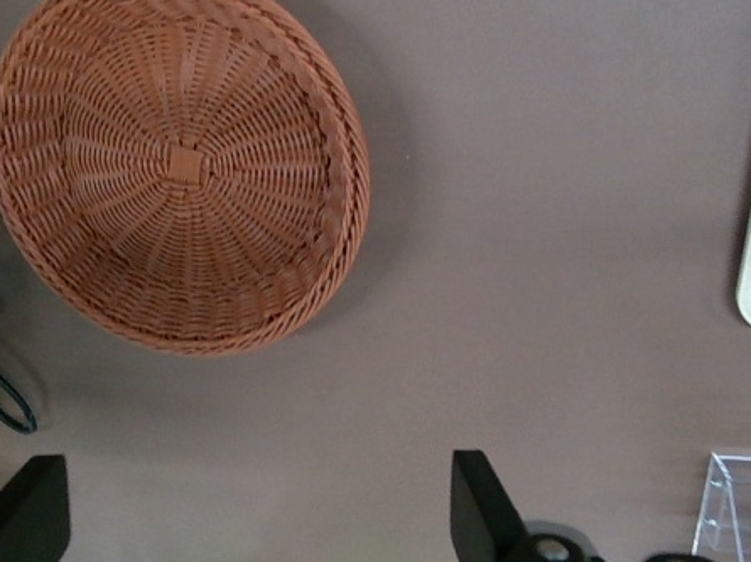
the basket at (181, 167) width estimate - 28.7cm.
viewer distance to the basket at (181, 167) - 51.3cm.
